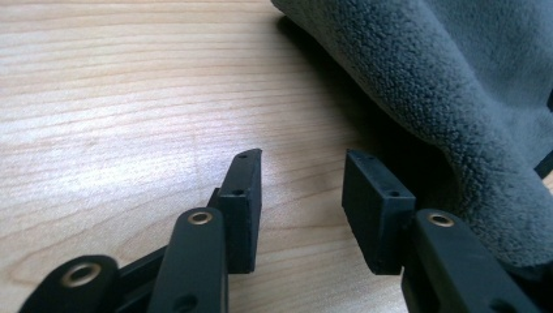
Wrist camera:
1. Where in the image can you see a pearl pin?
I'd need a view that shows the pearl pin, and this one doesn't.
2. Guess how far the surface at (x=385, y=119) is from the lens.
about 180 mm
3. Tell me the distance between the surface at (x=240, y=58) and the grey fleece near (x=457, y=84).
about 112 mm
